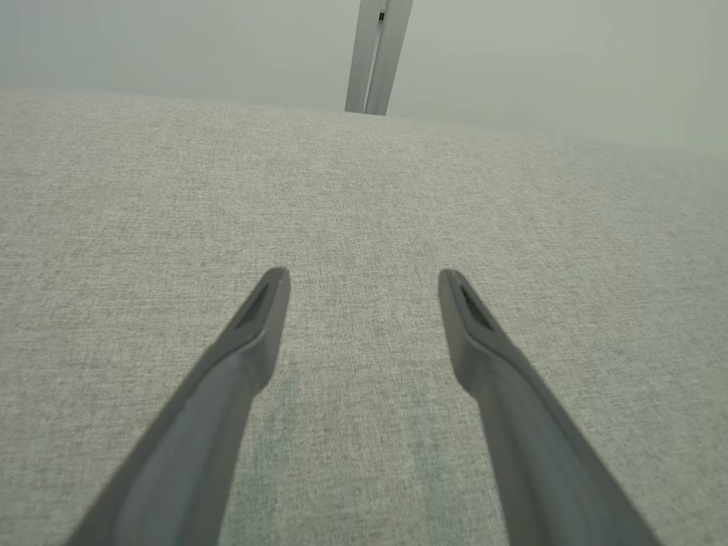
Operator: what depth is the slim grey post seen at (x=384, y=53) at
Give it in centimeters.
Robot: 56.9
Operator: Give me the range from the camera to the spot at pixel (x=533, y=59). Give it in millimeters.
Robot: 615
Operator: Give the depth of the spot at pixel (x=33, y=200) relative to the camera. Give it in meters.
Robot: 0.171
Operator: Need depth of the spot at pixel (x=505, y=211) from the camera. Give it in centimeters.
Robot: 23.8
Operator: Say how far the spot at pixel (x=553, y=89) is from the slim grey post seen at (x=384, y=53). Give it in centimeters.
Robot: 32.7
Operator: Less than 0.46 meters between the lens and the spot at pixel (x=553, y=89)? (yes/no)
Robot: no
